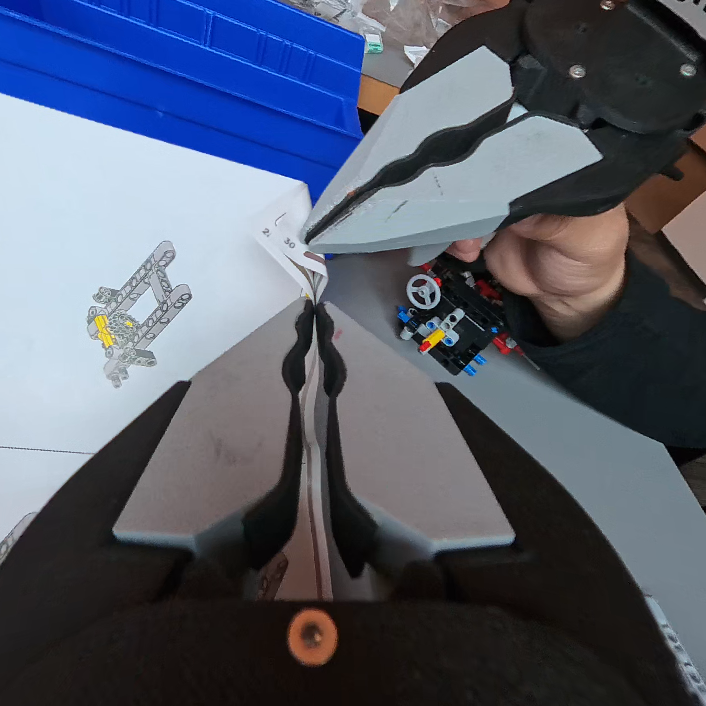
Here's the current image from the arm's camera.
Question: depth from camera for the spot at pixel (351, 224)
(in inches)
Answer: ~5.3 inches

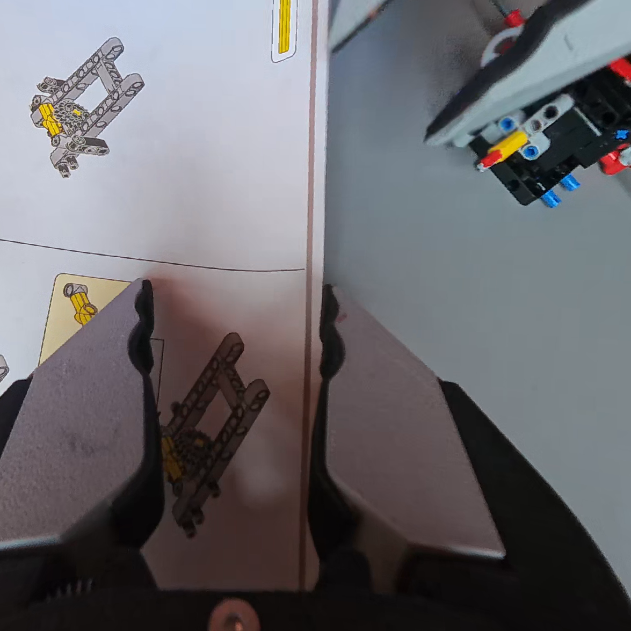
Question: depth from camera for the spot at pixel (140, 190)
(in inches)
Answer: ~6.2 inches

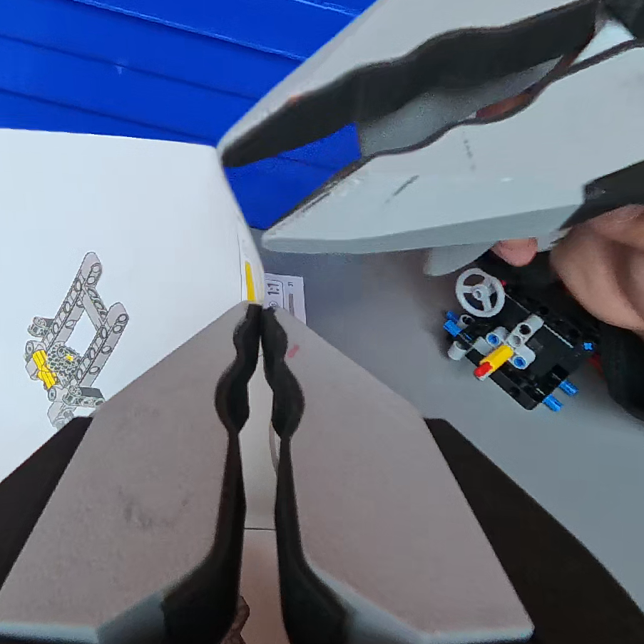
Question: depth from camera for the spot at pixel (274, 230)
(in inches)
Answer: ~4.9 inches

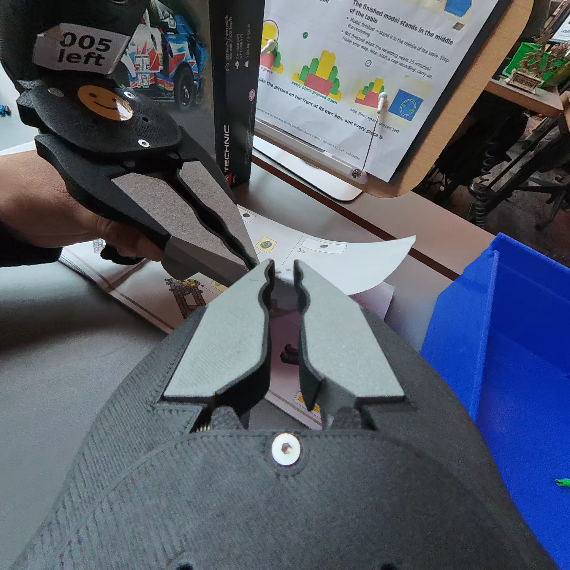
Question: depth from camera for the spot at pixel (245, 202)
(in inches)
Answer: ~13.8 inches

